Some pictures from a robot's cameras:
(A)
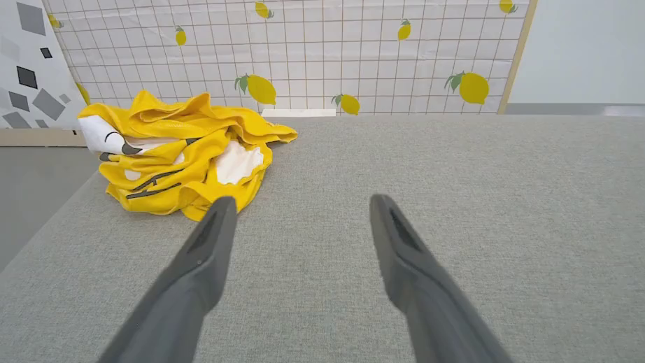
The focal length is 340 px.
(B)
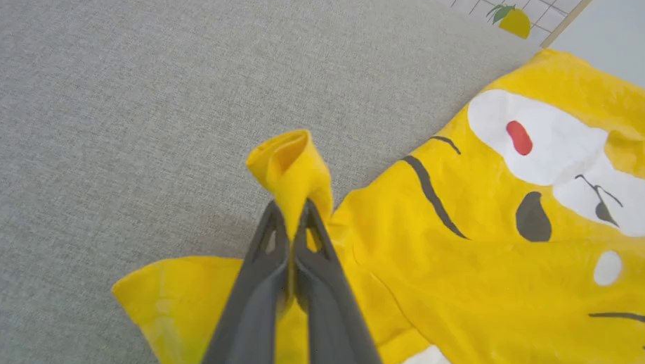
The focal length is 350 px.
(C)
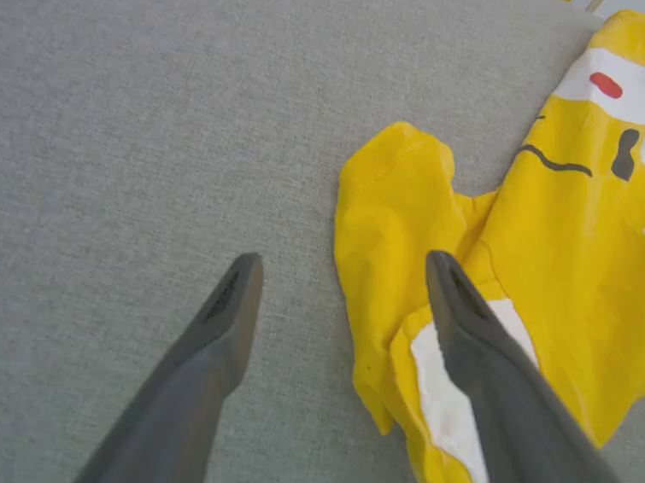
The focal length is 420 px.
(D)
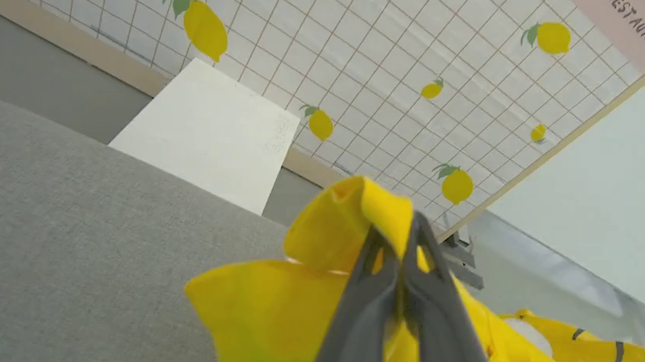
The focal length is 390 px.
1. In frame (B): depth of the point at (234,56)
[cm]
21.6 cm
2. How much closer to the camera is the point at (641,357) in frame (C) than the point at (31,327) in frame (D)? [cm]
2.9 cm
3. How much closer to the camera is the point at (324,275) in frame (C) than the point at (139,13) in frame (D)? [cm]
54.7 cm
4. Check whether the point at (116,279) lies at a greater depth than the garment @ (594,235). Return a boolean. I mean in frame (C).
false
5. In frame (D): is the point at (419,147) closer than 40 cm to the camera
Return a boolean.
false
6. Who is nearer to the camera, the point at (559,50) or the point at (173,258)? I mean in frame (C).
the point at (173,258)
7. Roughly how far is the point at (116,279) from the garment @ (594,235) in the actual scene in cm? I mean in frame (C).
21.5 cm
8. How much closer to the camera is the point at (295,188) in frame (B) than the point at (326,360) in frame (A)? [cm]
11.4 cm
